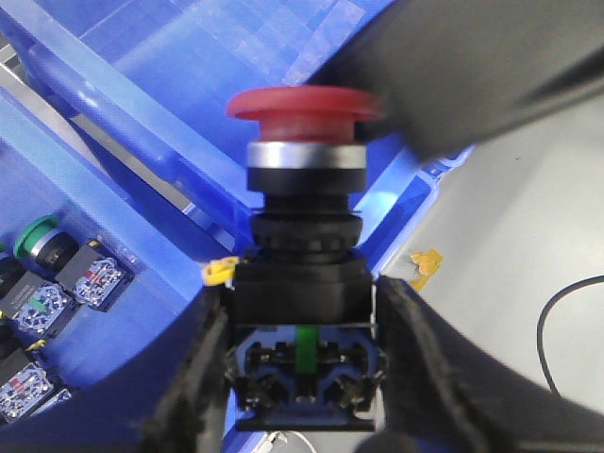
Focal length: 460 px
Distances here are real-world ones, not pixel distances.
Can you estimate how far the spot at pixel 2,203 is from the spot at pixel 148,403?
0.377 m

What distance is the spot at pixel 148,403 from the camera at?
0.062 m

Looking at this photo, is the spot at pixel 466,307 farther from the camera than the spot at pixel 455,34?
yes

Of the spot at pixel 294,126 and the spot at pixel 2,203, which has the smaller depth?
the spot at pixel 294,126

In this picture, how far from the camera is the spot at pixel 151,411?
0.060 m

What's the 3D distance the spot at pixel 466,307 to the spot at pixel 515,210?
0.297 m

The spot at pixel 455,34 to the spot at pixel 294,126, how far?
0.054 m

